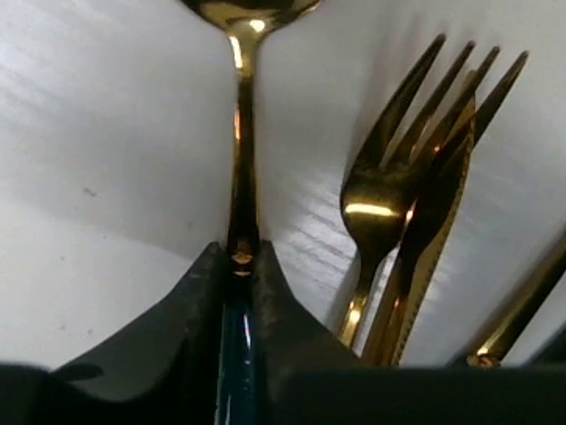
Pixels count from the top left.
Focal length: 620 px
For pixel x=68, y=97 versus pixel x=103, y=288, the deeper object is pixel x=103, y=288.
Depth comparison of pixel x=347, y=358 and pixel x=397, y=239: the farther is pixel x=397, y=239.
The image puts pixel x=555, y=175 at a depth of 146 mm.
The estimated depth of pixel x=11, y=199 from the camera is 139 mm.
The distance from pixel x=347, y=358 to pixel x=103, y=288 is 89 mm.
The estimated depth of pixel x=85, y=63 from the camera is 124 mm.
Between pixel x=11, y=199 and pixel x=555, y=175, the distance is 127 mm.
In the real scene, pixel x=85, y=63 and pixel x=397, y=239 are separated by 82 mm, point to point.
